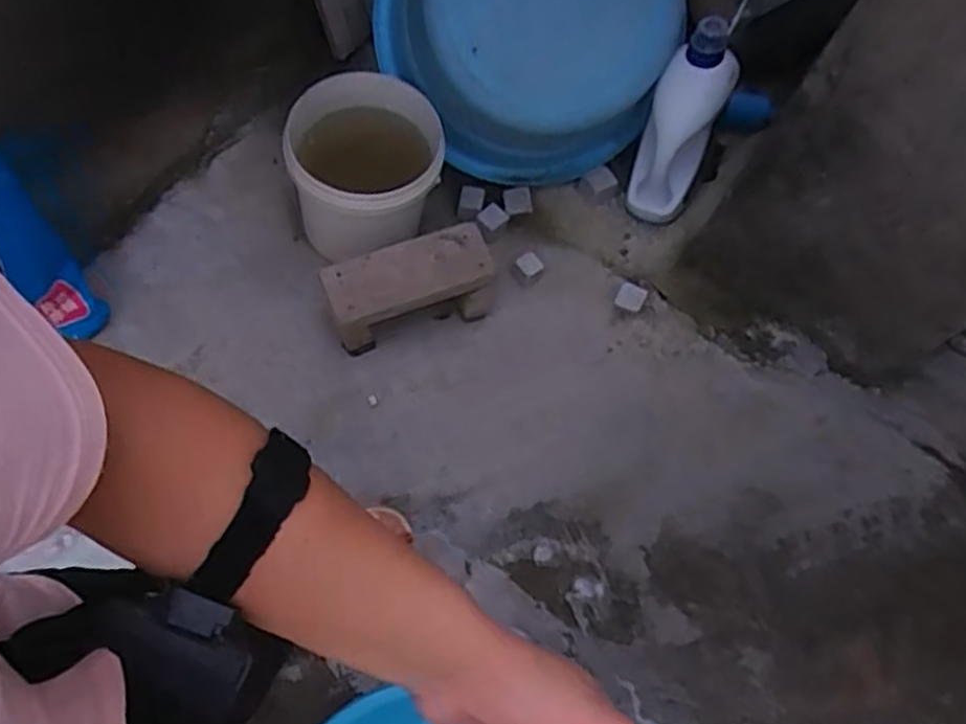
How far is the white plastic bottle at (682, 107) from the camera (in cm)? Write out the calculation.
Edges: (724, 19), (636, 219)
Actual span ≈ 36.2 cm
Apparent span = sqrt((724 - 636)^2 + (219 - 19)^2) = 219 px
Focal length ≈ 780 px
Depth = focal length * actual span / apparent span = 780 * 36.2 / 219 = 128.9 cm
